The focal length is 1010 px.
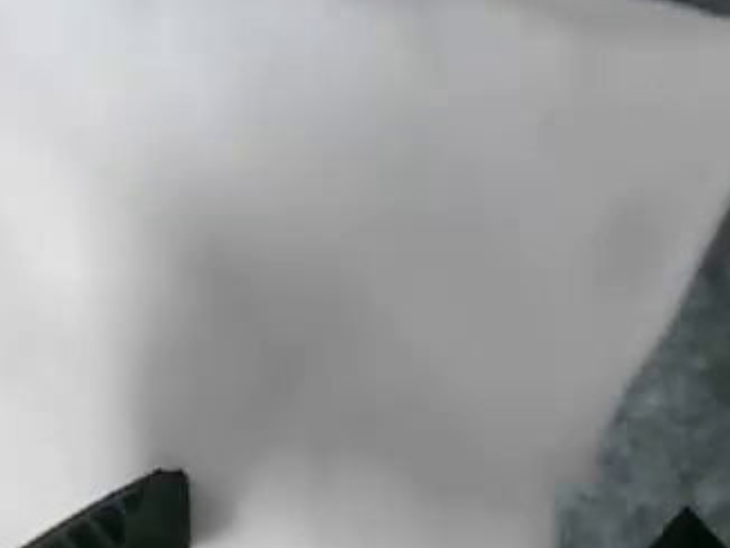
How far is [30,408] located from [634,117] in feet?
0.296

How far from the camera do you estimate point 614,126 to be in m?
0.130

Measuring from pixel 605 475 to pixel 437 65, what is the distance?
0.067 metres

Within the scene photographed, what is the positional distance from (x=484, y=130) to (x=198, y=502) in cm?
6.9

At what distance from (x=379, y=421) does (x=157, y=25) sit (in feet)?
0.207

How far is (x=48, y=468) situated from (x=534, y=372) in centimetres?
7.2

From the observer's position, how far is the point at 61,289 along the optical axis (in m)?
0.133

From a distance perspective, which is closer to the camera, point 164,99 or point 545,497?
point 164,99

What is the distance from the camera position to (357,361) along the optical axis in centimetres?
14.1

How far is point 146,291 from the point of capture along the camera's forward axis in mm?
134

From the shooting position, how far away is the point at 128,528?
0.377 ft

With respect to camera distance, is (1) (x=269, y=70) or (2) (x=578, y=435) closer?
(1) (x=269, y=70)

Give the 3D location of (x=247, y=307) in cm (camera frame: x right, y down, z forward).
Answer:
(-1.6, 0.5, 13.7)

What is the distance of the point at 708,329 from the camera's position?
144 millimetres

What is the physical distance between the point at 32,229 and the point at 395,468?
0.063m

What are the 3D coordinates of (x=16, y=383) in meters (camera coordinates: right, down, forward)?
(-0.049, 0.015, 0.139)

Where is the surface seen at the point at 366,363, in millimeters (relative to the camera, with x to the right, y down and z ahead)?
(0, 13, 142)

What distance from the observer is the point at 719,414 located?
0.150 meters

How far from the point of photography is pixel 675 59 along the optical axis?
0.128m

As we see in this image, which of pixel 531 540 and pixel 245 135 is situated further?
pixel 531 540

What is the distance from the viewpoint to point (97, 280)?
0.133m
